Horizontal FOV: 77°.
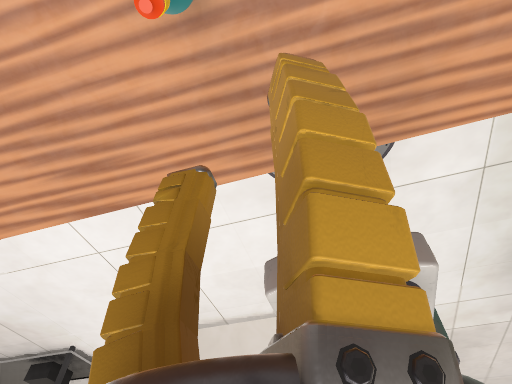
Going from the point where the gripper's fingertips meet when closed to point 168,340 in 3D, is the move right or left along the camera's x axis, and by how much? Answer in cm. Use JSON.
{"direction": "left", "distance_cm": 2.9}

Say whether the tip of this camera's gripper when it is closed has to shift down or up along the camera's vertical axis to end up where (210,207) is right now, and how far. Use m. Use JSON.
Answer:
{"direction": "down", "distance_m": 0.018}

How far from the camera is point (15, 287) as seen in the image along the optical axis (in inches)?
90.33

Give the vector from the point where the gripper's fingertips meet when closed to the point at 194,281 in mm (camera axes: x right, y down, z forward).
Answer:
(-26, 42, -33)

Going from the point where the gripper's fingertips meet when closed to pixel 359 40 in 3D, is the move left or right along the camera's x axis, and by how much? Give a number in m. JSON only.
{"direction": "right", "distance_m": 0.148}

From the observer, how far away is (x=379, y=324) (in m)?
0.040

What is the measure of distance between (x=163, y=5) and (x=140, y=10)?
0.069ft

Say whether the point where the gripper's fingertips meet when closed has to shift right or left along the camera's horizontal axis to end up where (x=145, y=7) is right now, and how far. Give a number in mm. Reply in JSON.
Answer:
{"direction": "left", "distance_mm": 102}

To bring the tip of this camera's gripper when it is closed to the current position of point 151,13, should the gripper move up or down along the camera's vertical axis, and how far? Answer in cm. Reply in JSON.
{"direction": "up", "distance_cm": 14.9}

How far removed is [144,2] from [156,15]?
0.016m

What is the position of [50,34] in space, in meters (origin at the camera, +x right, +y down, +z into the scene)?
(-0.299, -0.229, 0.466)

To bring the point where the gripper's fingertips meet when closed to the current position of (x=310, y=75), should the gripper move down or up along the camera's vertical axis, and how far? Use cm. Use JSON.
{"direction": "up", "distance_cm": 2.1}

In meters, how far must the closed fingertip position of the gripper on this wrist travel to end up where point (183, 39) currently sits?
0.409

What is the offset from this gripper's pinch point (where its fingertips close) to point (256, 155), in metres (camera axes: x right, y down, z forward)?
(-0.004, -0.058, 0.467)

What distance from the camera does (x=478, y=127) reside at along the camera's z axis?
4.766ft

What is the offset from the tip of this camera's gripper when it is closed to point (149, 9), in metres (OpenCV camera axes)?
(-0.098, -0.148, 0.139)

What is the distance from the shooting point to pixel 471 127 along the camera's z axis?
4.766ft

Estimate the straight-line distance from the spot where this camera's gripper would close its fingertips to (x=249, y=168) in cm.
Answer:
48.8

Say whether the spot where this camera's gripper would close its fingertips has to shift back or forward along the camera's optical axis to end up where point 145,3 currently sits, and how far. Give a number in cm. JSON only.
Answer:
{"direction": "forward", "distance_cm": 13.6}

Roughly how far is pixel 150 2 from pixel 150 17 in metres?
0.017
